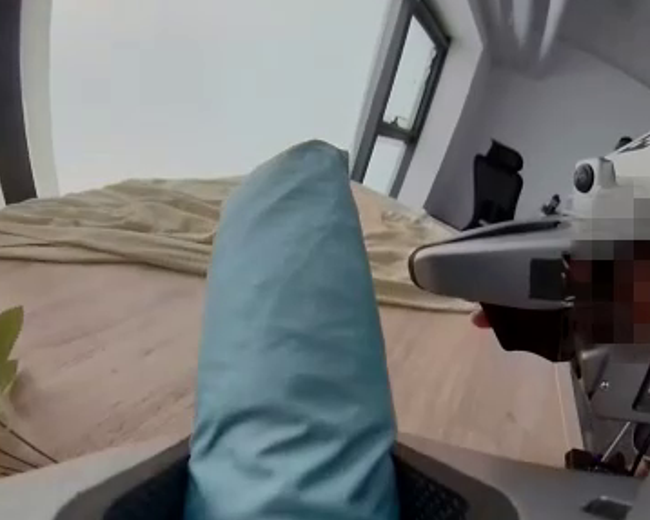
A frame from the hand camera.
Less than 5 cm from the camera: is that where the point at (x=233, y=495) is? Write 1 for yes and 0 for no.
0
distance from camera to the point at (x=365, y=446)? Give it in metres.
0.080 m
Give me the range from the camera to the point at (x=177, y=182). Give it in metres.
0.459 m
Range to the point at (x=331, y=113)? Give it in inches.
54.0 in
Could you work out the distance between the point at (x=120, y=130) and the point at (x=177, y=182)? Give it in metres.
0.379 m
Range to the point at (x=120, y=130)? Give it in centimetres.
60.2 cm
